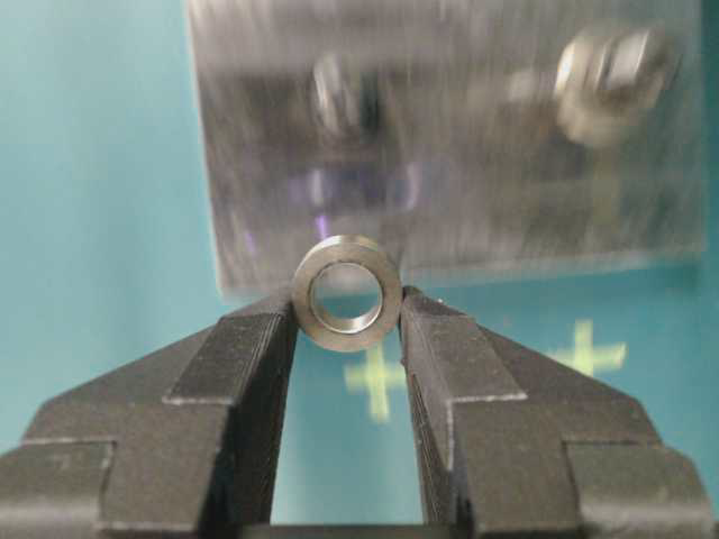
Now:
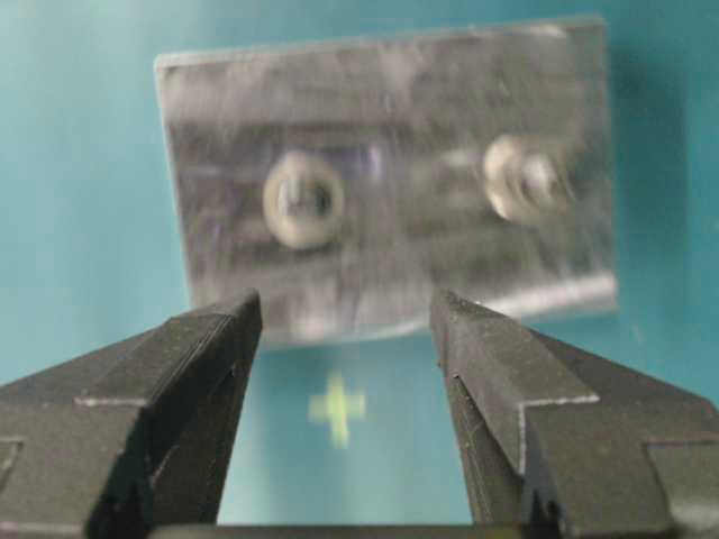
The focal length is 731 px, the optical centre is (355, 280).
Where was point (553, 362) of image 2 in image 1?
on the gripper
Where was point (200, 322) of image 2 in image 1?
on the gripper
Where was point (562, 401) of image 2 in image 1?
on the gripper
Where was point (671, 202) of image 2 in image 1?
out of view
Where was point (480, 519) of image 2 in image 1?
on the gripper
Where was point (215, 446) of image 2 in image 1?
on the gripper
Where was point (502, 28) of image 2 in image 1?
out of view
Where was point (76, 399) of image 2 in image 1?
on the gripper
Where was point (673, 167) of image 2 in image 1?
out of view
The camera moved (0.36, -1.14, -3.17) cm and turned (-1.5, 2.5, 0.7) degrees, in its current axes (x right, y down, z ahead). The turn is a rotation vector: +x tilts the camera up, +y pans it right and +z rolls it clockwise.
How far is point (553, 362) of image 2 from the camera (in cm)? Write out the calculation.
In image 1: it moves with the camera, so can't triangulate
Estimated depth ≈ 10.3 cm
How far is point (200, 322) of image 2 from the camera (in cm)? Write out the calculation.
In image 1: it moves with the camera, so can't triangulate
Estimated depth ≈ 12.5 cm
